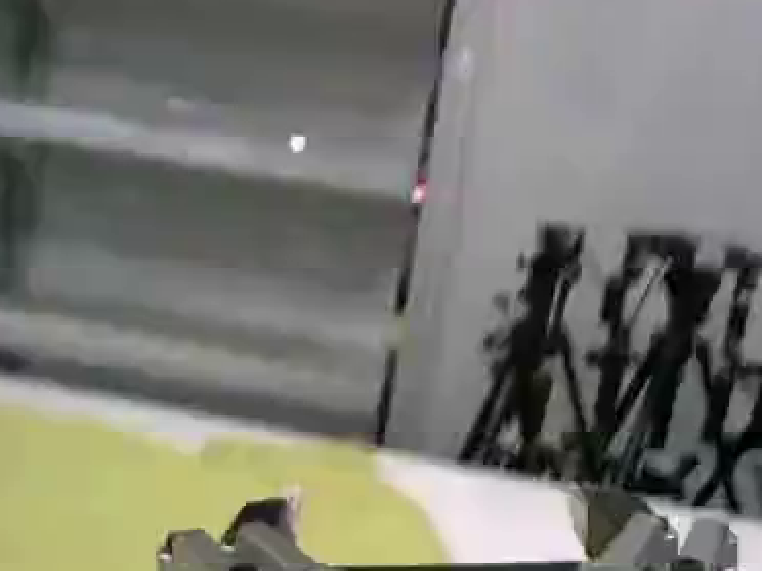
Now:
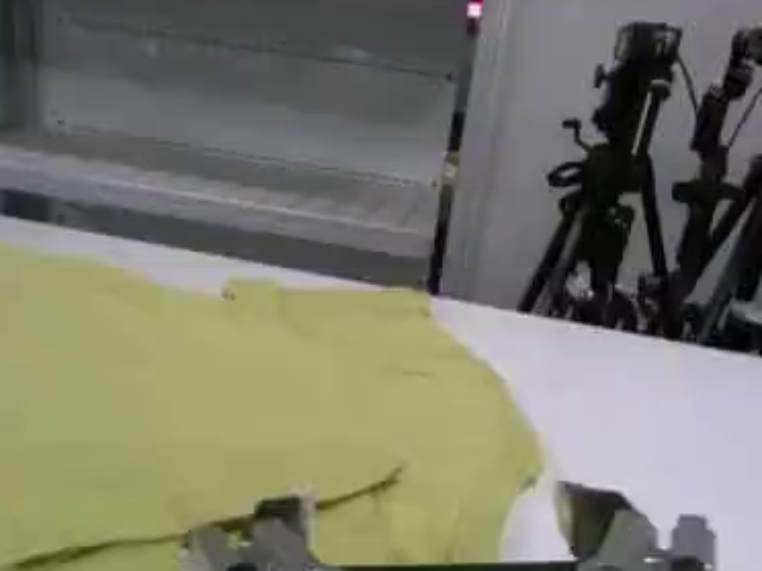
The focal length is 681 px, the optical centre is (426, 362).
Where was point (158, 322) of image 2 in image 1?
[153, 470]
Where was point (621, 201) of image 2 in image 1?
[542, 366]
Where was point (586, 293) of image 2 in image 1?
[514, 445]
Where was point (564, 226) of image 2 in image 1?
[495, 386]
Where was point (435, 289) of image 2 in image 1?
[381, 441]
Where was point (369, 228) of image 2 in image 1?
[323, 386]
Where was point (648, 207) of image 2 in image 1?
[567, 370]
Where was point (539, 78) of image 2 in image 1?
[474, 258]
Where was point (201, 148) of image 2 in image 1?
[172, 310]
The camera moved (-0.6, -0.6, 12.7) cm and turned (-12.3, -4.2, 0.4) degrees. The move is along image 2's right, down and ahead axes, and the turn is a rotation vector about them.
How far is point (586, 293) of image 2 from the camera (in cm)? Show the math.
Match in image 1: (514, 445)
Lens distortion: small
Corrected for the turn = (514, 445) rotated by (12.3, 4.2, -0.4) degrees = (565, 297)
Parallax in x = 565 − 586 = -21 px
Pixels from centre = 565 − 426 = 139 px
Depth = (focal length × move right − pixels from centre × move ahead) ÷ parallax = (681 × (-0.6) − 139 × 12.7) ÷ (-21) = (-408.6 − 1765.3) ÷ (-21) = -2173.9 ÷ (-21) = 103.5 cm
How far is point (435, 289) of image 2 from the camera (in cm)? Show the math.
Match in image 1: (381, 441)
Lens distortion: small
Corrected for the turn = (381, 441) rotated by (12.3, 4.2, -0.4) degrees = (431, 294)
Parallax in y = 294 − 289 = 5 px, too small to triangulate
Estimated depth ≈ 93.6 cm
